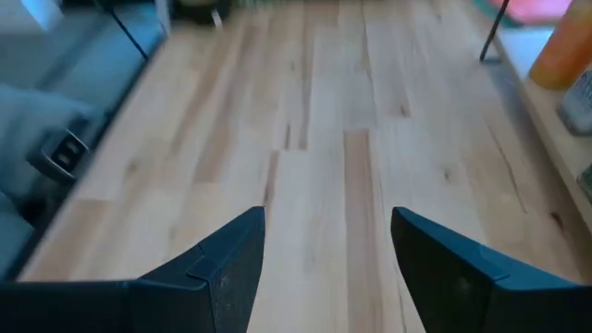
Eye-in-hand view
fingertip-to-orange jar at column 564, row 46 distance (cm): 35.3
